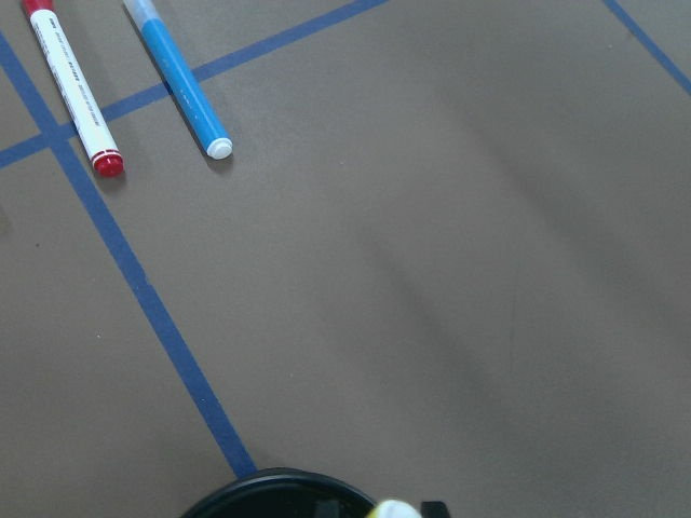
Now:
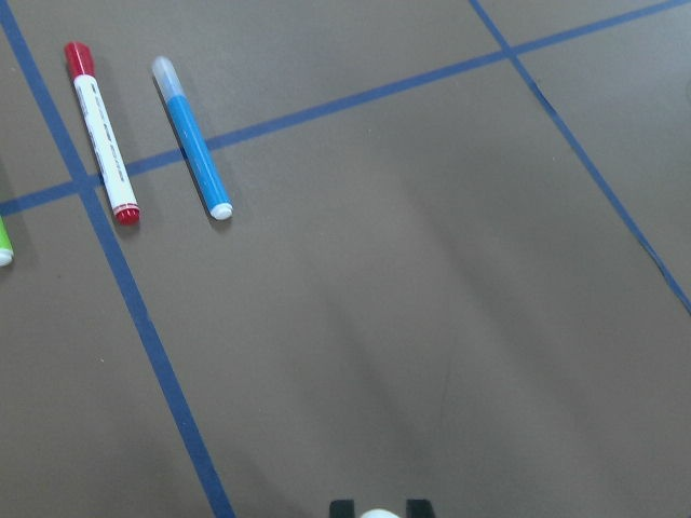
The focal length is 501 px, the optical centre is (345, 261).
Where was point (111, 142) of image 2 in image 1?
[80, 82]
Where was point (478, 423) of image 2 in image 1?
[557, 366]
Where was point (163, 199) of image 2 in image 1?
[150, 142]
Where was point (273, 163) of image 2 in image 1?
[275, 87]
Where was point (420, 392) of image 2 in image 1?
[482, 336]
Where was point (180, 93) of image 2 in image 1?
[155, 17]
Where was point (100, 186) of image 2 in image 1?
[75, 136]
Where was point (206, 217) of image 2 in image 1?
[203, 157]
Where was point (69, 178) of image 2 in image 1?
[37, 131]
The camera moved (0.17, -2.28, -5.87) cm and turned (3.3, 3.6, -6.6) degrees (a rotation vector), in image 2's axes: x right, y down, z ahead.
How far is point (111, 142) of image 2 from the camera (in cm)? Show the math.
Same point in image 1: (80, 82)
Lens distortion: small
Without the rotation = (80, 82) rotated by (-3.3, -3.6, 6.6) degrees = (66, 77)
Parallax in y = 77 - 142 = -65 px
Pixels from centre = 77 - 261 = -184 px
Depth = (focal length * move down - pixels from centre * move ahead) / parallax = (501 * (-2.28) - (-184) * (-5.87)) / (-65) = (-1142.28 - 1080.08) / (-65) = -2222.36 / (-65) = 34.2 cm
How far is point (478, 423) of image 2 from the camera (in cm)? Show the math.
Same point in image 1: (557, 366)
Lens distortion: small
Without the rotation = (557, 366) rotated by (-3.3, -3.6, 6.6) degrees = (509, 415)
Parallax in x = 509 - 478 = 31 px
Pixels from centre = 509 - 345 = 164 px
Depth = (focal length * move right - pixels from centre * move ahead) / parallax = (501 * 0.17 - 164 * (-5.87)) / 31 = (85.17 - (-962.68)) / 31 = 1047.85 / 31 = 33.8 cm
